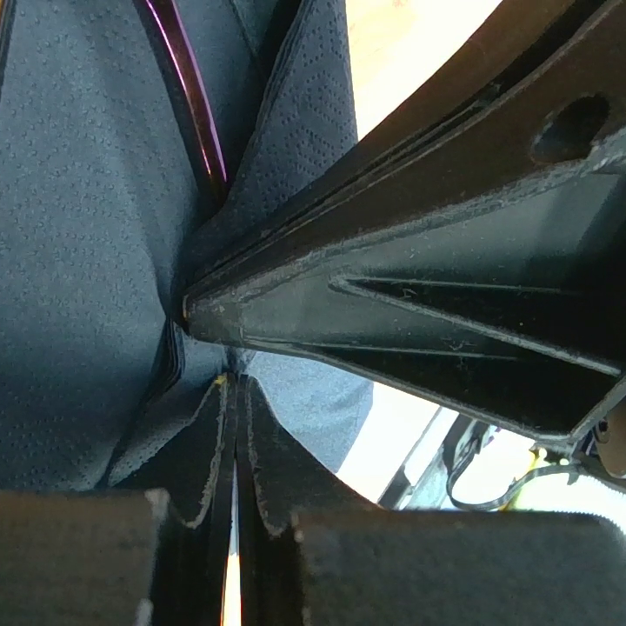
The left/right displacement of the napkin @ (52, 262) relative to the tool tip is 0.031 m to the left.
